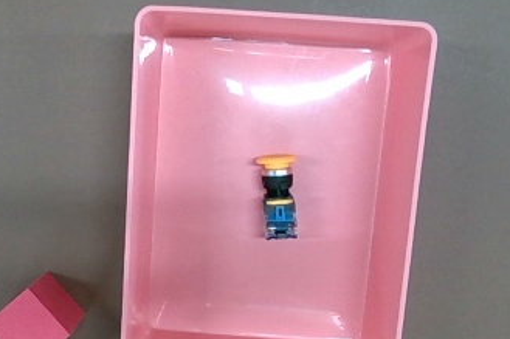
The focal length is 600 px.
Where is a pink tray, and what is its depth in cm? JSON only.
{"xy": [230, 308], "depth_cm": 61.1}
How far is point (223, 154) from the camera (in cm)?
58.7
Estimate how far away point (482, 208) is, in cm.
58.0
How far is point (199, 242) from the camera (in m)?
0.602
